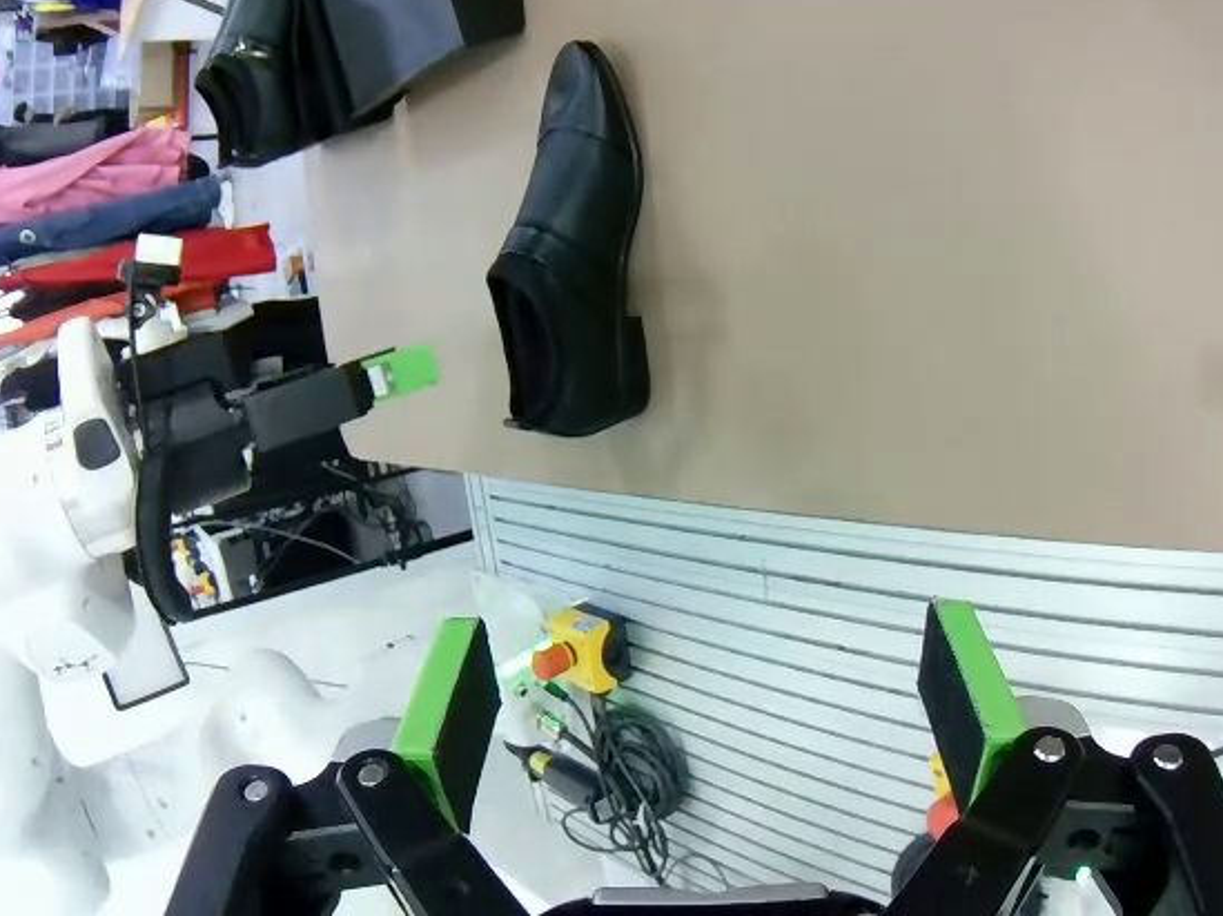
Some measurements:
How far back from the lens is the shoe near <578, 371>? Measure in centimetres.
Its depth is about 51.7 cm.

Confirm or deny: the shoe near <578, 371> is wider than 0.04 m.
Yes

